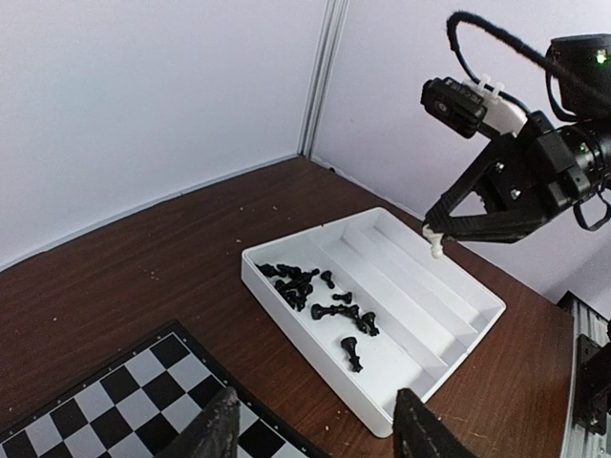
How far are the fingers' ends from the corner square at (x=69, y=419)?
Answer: about 27 cm
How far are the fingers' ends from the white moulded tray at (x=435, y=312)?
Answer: about 36 cm
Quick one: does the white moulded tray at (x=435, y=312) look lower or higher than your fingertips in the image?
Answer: higher
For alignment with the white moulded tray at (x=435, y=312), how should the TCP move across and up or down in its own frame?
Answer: right 16 cm / down 17 cm
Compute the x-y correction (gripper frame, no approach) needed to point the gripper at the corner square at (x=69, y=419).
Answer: left 22 cm / down 14 cm
